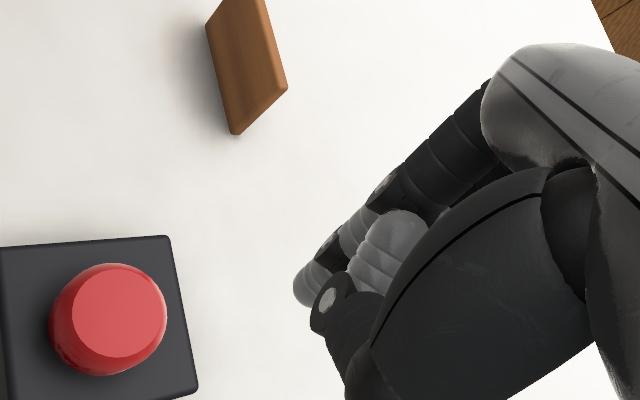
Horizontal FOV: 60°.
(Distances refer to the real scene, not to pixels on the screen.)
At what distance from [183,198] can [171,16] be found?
153 mm

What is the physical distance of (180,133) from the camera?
39.9 centimetres

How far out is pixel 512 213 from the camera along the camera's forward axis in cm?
8.3

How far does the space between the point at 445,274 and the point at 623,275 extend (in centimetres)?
2.7

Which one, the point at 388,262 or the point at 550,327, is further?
the point at 388,262

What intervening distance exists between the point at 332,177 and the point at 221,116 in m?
0.107

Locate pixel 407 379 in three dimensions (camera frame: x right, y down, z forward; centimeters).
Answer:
(1.5, 3.0, 9.4)

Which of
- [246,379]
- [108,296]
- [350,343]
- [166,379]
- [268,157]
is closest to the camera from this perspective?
[350,343]

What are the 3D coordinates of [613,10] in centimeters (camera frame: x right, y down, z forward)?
(109.3, -70.6, 207.8)

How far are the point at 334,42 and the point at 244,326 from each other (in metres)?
0.301

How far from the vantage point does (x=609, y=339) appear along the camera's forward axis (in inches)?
2.74

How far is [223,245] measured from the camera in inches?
15.19

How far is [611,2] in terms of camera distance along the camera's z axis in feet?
6.607

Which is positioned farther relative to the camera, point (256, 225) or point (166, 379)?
point (256, 225)

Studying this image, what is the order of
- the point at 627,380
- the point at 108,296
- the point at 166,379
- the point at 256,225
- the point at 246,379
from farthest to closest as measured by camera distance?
the point at 256,225 > the point at 246,379 > the point at 166,379 > the point at 108,296 > the point at 627,380

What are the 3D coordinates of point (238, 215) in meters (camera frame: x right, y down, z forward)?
(-0.059, 0.011, 0.402)

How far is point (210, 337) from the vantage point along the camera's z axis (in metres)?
0.355

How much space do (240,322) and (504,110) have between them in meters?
0.293

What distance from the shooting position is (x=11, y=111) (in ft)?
1.096

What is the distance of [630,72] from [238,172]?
1.123 feet

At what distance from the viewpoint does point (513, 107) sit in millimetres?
109

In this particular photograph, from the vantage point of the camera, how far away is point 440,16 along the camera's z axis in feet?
2.260
